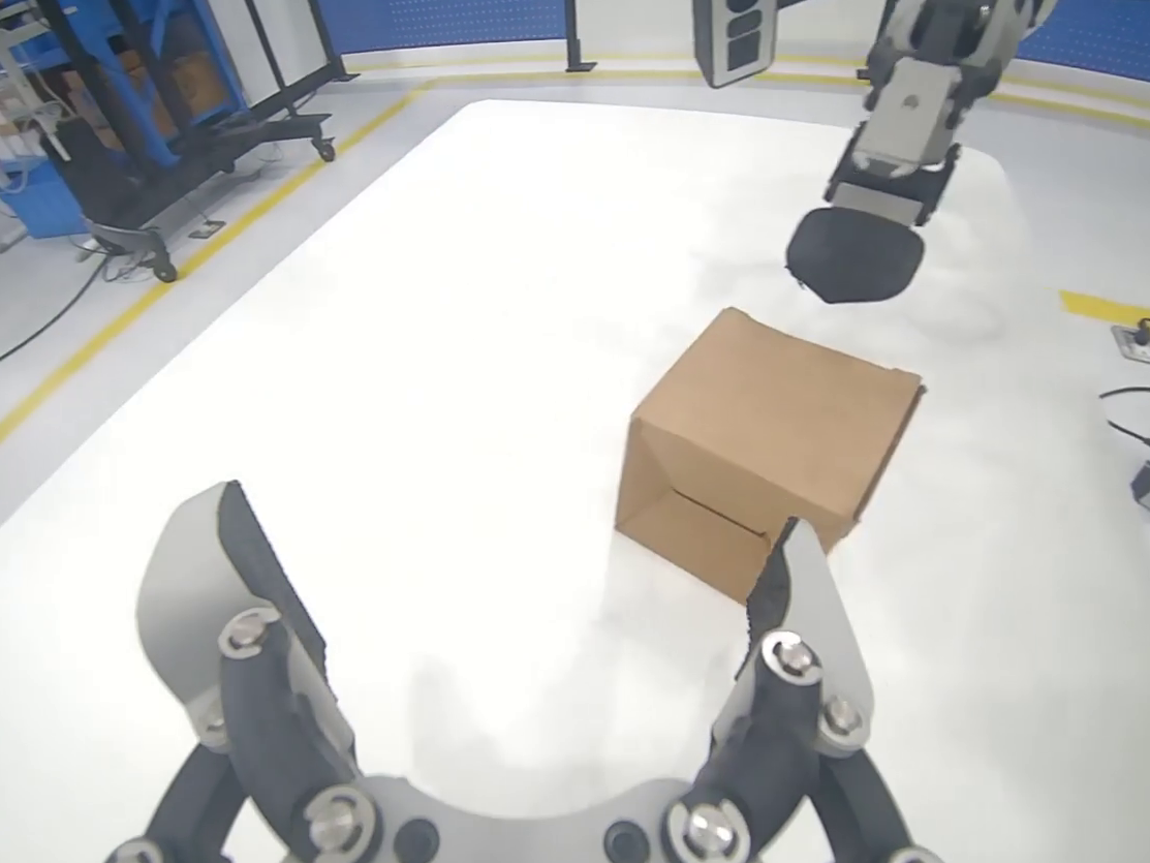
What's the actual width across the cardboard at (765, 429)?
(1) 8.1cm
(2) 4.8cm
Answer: (1) 8.1cm
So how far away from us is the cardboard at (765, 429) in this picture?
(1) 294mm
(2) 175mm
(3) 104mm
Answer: (2) 175mm
